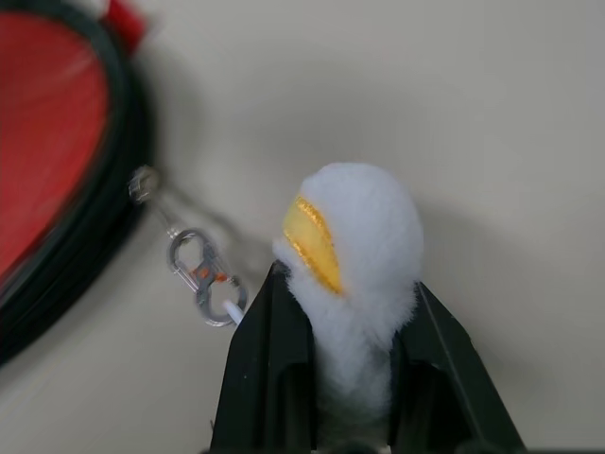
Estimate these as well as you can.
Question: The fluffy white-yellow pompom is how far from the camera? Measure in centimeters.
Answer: About 6.8 cm

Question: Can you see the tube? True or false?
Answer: False

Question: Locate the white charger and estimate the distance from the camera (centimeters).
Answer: Not in the image

